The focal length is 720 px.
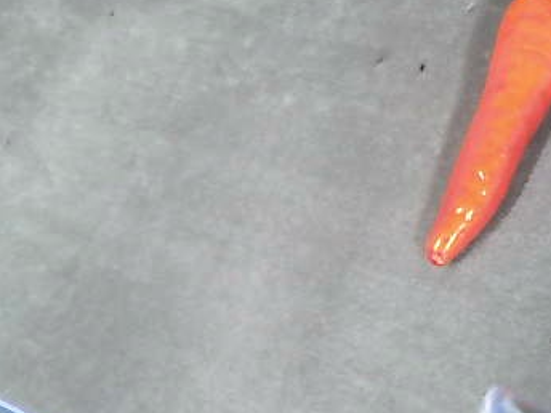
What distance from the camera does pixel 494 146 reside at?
0.342 m

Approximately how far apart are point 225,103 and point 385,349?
17.8 cm

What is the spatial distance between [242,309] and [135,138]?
0.447ft

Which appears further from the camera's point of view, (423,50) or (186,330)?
(423,50)

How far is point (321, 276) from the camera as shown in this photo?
1.202ft

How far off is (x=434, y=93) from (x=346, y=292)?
119 millimetres

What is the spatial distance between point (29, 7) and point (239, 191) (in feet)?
0.779

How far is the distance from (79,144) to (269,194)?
0.135m

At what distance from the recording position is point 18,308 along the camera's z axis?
41.0 cm

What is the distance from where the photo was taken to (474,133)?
0.351 metres

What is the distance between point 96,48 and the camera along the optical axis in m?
0.484

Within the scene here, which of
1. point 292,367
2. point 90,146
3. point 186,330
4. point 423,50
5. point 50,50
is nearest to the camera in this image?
point 292,367

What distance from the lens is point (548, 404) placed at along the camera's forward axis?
12.20 inches

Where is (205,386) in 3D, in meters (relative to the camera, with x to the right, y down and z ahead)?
(-0.035, 0.091, 0.357)

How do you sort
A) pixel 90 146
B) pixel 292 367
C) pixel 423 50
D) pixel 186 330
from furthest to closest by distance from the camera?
pixel 90 146, pixel 423 50, pixel 186 330, pixel 292 367

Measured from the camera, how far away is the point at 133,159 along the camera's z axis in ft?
1.421

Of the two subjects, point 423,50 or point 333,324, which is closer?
point 333,324

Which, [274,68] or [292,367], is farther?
[274,68]

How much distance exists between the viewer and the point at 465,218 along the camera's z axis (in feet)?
1.108

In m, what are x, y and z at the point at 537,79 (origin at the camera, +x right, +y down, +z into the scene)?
(0.121, -0.058, 0.348)

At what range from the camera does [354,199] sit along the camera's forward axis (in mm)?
380

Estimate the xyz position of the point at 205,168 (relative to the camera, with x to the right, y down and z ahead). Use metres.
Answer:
(-0.040, -0.021, 0.415)

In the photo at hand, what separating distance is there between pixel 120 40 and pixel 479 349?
11.86 inches
